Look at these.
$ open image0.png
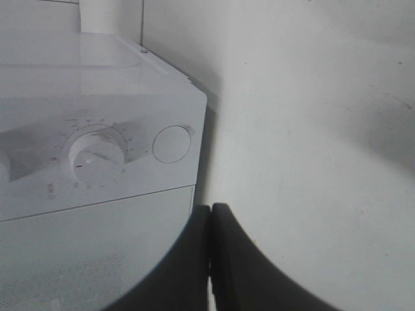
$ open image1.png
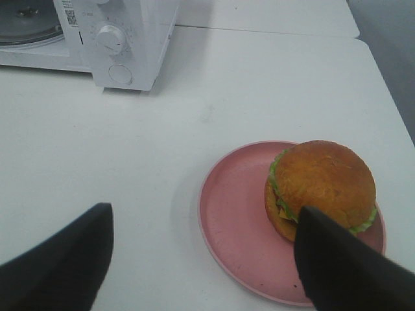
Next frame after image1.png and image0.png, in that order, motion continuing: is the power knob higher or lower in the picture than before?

lower

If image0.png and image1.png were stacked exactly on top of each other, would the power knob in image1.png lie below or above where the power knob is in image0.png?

above

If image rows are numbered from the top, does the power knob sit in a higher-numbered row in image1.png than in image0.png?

no

